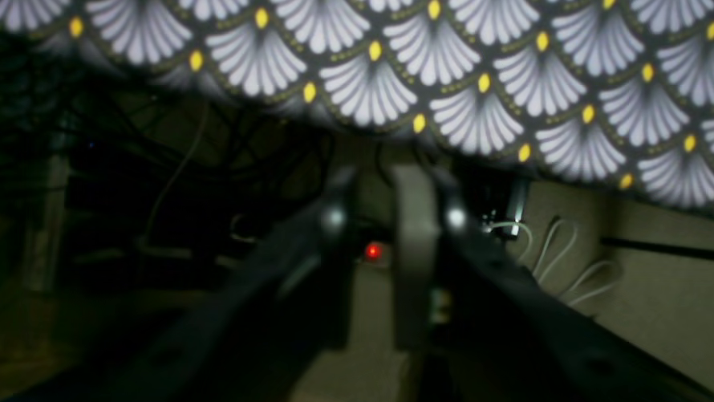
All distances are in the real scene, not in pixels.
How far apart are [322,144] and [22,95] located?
1.816 ft

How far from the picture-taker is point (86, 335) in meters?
0.93

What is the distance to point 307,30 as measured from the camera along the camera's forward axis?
15.4cm

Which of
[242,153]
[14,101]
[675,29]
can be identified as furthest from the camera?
[242,153]

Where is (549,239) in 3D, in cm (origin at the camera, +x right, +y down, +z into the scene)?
(45.1, 9.0, 98.8)

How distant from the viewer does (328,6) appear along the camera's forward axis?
0.503 ft

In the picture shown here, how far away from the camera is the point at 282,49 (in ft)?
0.51

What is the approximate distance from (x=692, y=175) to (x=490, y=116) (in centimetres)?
8.0

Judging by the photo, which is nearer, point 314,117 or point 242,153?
point 314,117

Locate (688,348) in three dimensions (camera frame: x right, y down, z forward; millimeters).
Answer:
(819, 364, 1006)

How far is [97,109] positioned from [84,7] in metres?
0.84

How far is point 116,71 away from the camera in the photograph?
15.8 cm

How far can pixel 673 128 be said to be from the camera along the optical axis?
0.507 feet

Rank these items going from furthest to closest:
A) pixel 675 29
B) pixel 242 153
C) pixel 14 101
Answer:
pixel 242 153, pixel 14 101, pixel 675 29

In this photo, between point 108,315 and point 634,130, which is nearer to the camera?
point 634,130

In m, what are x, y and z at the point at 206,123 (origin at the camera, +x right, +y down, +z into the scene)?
(-0.297, -0.153, 0.893)

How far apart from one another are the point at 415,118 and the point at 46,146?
93.4cm

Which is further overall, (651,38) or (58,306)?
(58,306)

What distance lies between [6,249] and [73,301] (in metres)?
0.17

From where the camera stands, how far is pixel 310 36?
15.4cm

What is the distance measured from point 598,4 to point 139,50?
15.9 centimetres

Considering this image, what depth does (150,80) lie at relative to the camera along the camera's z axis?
15.8 centimetres

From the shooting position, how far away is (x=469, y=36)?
6.04 inches
